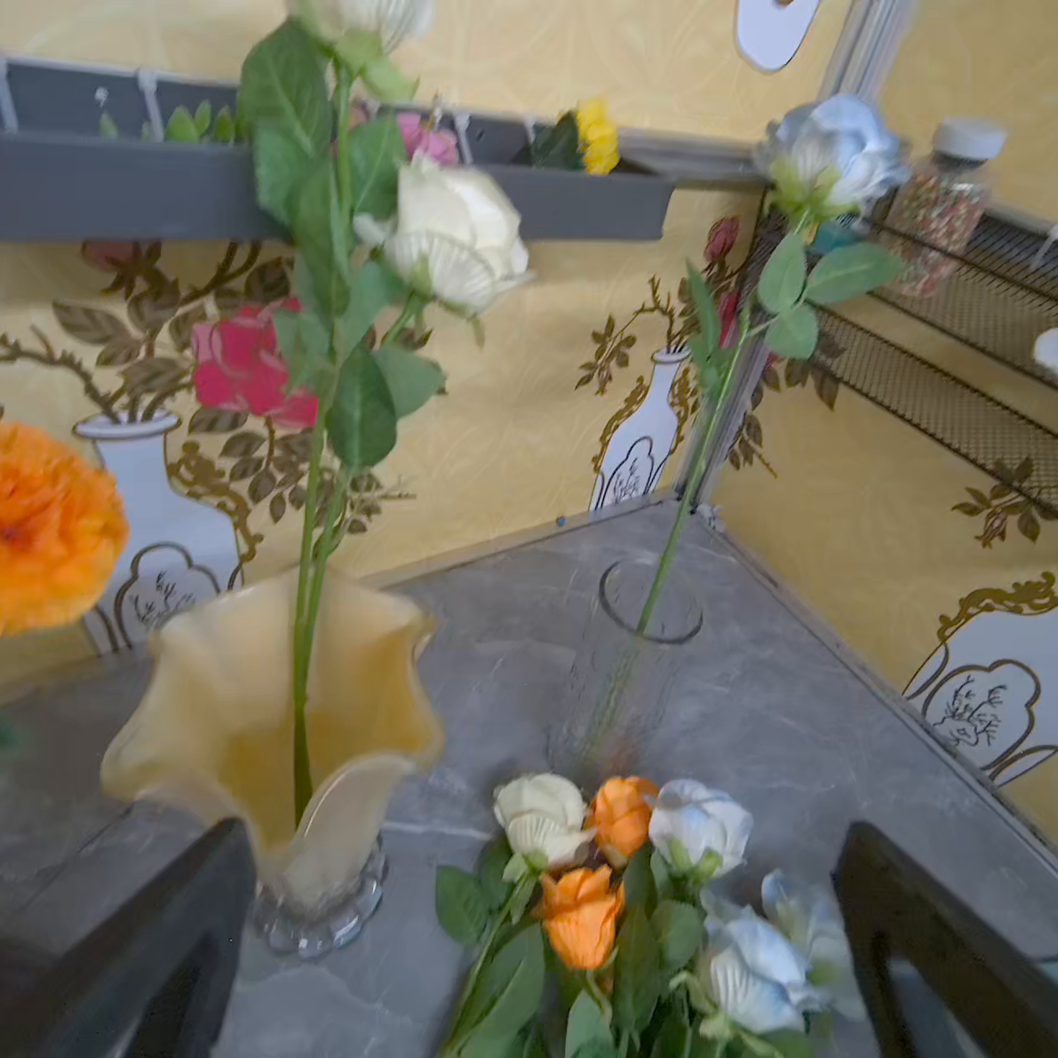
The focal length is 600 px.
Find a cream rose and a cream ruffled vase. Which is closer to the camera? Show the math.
Cream rose: at (456, 250), depth: about 26.5 cm
Cream ruffled vase: at (231, 679), depth: about 31.6 cm
Depths: 26.5 < 31.6
Answer: cream rose
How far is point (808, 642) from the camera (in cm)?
67.5
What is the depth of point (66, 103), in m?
0.299
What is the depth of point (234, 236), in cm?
26.4
